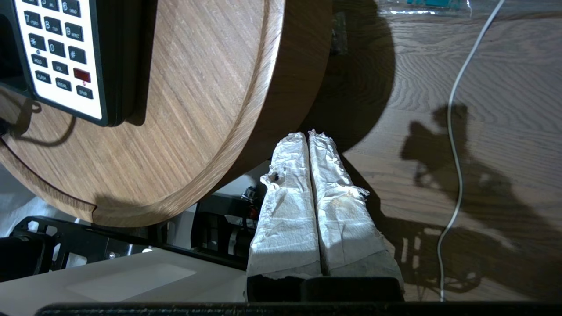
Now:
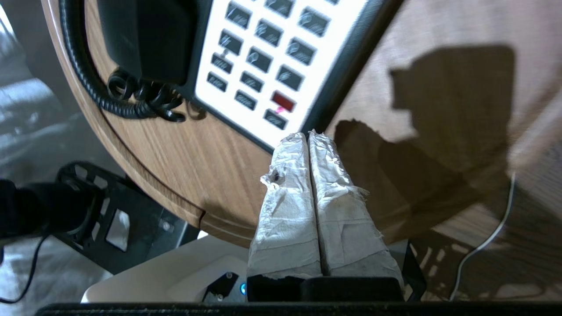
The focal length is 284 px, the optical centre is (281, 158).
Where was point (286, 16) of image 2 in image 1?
[57, 9]
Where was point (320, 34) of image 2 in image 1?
[78, 15]
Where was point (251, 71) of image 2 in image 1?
[56, 59]
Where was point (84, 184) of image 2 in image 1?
[34, 235]
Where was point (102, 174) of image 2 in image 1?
[52, 222]
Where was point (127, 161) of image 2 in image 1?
[29, 180]
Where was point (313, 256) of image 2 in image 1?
on the gripper
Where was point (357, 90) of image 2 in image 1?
[155, 58]
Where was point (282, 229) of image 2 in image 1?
on the gripper
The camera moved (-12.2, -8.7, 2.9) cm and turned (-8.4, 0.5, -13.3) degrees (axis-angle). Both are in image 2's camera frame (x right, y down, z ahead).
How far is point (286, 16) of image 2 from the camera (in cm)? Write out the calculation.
Match in image 1: (57, 9)
Lens distortion: small
With the camera's turn undone = (57, 9) rotated by (8.4, -0.5, 13.3) degrees = (78, -106)
Parallax in x = 78 - 286 = -208 px
Pixels from centre = 78 - 281 = -203 px
Depth = (focal length * move right - pixels from centre * move ahead) / parallax = (284 * (-12.2) - (-203) * 2.9) / (-208) = (-3464.8 - (-588.7)) / (-208) = -2876.1 / (-208) = 13.8 cm
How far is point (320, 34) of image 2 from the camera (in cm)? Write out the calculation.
Match in image 1: (78, 15)
Lens distortion: small
With the camera's turn undone = (78, 15) rotated by (8.4, -0.5, 13.3) degrees = (100, -93)
Parallax in x = 100 - 320 = -220 px
Pixels from centre = 100 - 281 = -181 px
Depth = (focal length * move right - pixels from centre * move ahead) / parallax = (284 * (-12.2) - (-181) * 2.9) / (-220) = (-3464.8 - (-524.9)) / (-220) = -2939.9 / (-220) = 13.4 cm
